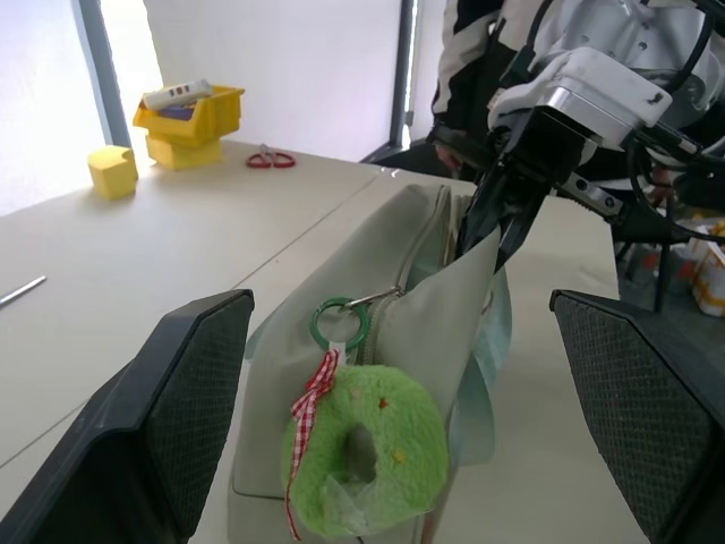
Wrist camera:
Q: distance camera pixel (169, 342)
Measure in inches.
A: Approximately 3 inches
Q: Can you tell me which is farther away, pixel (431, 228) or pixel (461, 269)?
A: Pixel (431, 228)
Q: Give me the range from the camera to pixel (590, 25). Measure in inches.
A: Approximately 9 inches
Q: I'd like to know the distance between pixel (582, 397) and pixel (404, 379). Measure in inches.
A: Approximately 3 inches
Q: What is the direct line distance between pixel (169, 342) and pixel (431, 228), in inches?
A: Approximately 7 inches
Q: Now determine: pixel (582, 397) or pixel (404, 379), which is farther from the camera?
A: Pixel (404, 379)
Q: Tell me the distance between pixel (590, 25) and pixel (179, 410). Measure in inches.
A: Approximately 11 inches
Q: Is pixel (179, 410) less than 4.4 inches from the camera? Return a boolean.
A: True
